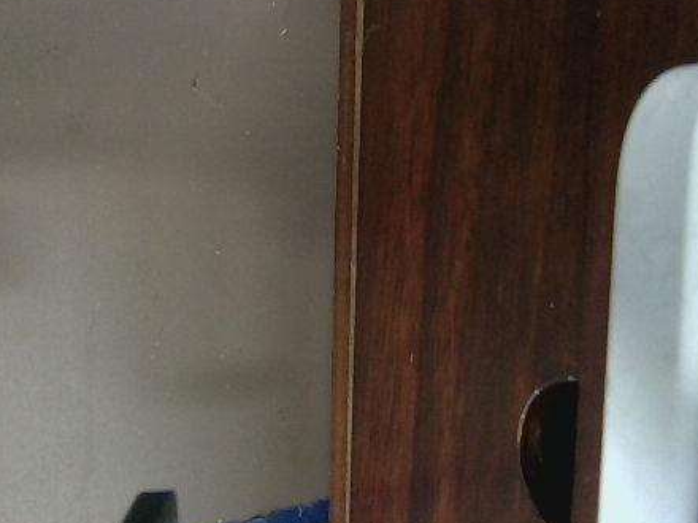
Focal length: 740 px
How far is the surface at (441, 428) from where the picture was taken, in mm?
217 mm

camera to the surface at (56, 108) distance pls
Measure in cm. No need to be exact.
21 cm

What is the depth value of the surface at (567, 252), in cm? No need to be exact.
17 cm

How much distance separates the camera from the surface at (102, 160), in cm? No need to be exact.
22 cm

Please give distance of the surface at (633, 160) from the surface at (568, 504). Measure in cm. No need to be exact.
10 cm

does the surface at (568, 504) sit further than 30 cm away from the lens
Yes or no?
No

